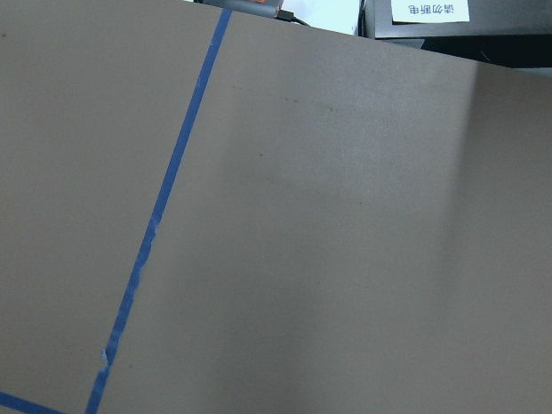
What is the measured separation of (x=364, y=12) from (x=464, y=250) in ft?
1.050

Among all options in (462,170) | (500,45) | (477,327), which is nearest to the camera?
(477,327)

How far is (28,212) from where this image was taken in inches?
15.06

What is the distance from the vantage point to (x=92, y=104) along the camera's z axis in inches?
15.75

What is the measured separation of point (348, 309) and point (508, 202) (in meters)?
0.169

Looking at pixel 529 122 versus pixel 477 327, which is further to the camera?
pixel 529 122

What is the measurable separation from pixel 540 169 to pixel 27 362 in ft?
1.583

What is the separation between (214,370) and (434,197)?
24.2 centimetres

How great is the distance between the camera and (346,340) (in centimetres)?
34.6

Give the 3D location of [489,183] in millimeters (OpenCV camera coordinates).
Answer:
(190, -21, 364)

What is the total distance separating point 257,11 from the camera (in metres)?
0.490

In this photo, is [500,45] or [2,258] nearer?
[2,258]

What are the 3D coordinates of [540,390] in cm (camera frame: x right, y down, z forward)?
(21.4, 14.9, 33.0)

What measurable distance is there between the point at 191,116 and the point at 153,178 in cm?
6.9

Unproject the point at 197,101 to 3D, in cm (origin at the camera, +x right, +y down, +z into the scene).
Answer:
(-7.5, -10.1, 39.4)

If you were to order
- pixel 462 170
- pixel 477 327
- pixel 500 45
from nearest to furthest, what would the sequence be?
pixel 477 327
pixel 462 170
pixel 500 45

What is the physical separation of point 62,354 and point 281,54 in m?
0.337

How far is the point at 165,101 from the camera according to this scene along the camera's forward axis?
0.396 metres

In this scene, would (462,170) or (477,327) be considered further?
(462,170)

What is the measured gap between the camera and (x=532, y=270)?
0.348 metres

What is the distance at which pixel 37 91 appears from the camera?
40.6 cm

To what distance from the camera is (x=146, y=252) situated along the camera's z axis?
36.9cm

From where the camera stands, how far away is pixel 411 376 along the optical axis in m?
0.337
